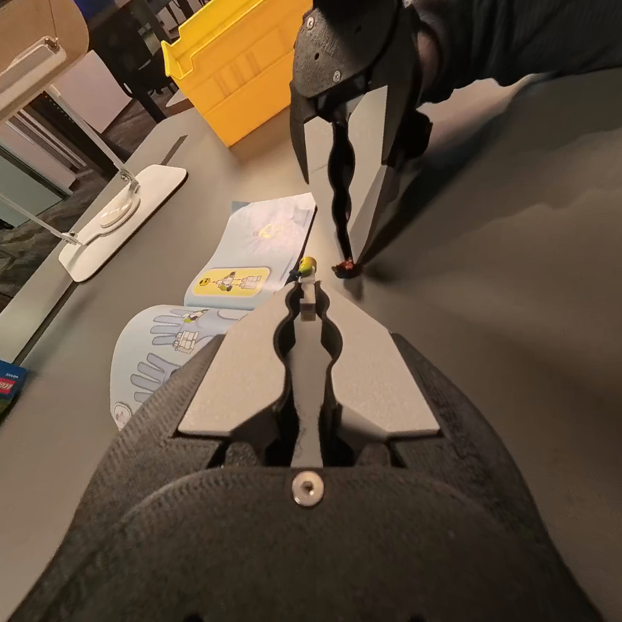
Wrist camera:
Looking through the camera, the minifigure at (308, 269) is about 14.0 cm away.
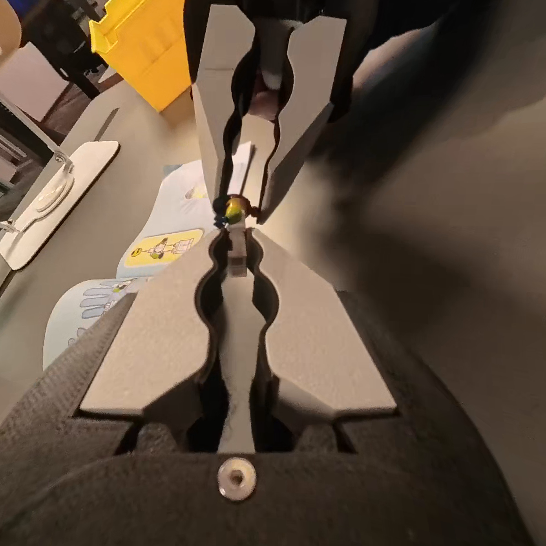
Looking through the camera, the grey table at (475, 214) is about 16.2 cm away.
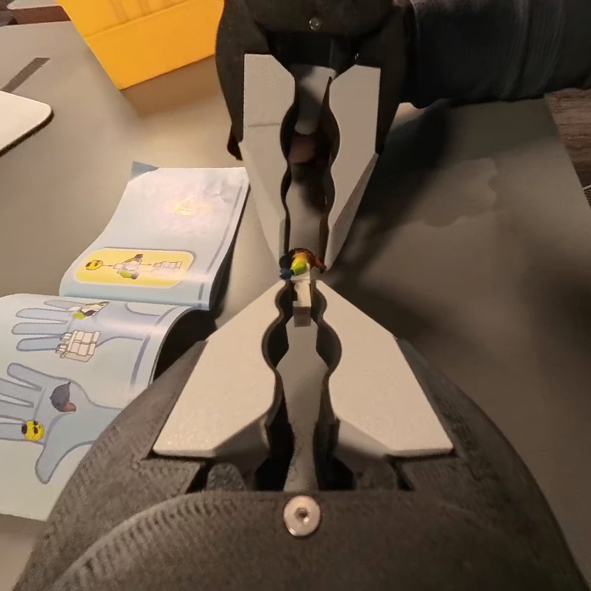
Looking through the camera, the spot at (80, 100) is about 36.0 cm away.
